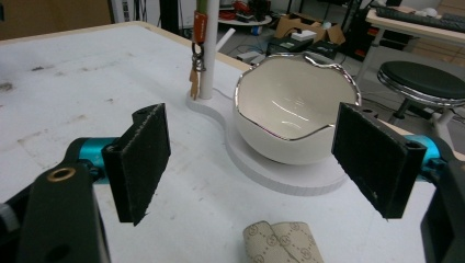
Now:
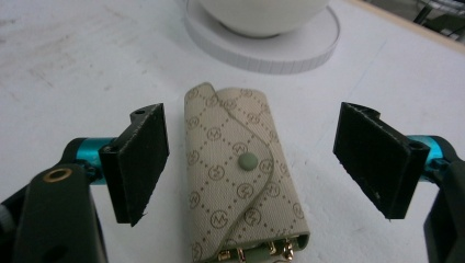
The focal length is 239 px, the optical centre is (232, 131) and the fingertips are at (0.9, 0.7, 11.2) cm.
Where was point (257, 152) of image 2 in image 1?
out of view
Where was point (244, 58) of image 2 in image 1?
[280, 184]
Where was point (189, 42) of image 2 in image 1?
[232, 166]
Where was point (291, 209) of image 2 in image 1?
out of view
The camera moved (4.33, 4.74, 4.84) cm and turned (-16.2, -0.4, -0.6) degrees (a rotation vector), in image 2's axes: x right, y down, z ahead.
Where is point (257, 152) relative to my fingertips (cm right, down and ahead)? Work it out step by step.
Same point in image 1: out of view, so can't triangulate
Estimated depth: about 12.6 cm
Right of the camera = (x - centre x) * depth / focal length = (257 - 232) * 12.6 / 239 = 1.3 cm
Down from the camera = (y - centre y) * depth / focal length = (152 - 131) * 12.6 / 239 = 1.1 cm
Offset = (right, down, depth) - fingertips = (1.3, 1.1, 12.6) - (0.9, 0.7, 11.2) = (0.4, 0.4, 1.4) cm
Between the fingers? maybe
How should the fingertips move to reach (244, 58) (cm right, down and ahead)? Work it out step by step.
Same point in image 1: (280, 184)
Lens distortion: small
Corrected for the turn = (280, 184) rotated by (16.2, 0.4, 0.6) degrees = (280, 116)
Parallax in y = 116 - 58 = 58 px
Pixels from centre = 116 - 131 = -15 px
Depth = (focal length * move down - pixels from centre * move ahead) / parallax = (239 * 4.74 - (-15) * 4.84) / 58 = (1132.86 - (-72.6)) / 58 = 1205.46 / 58 = 20.8 cm
Right of the camera = (x - centre x) * depth / focal length = (244 - 232) * 20.8 / 239 = 1.0 cm
Down from the camera = (y - centre y) * depth / focal length = (58 - 131) * 20.8 / 239 = -6.4 cm
Offset = (right, down, depth) - fingertips = (1.0, -6.4, 20.8) - (0.9, 0.7, 11.2) = (0.1, -7.1, 9.6) cm
Between the fingers? no
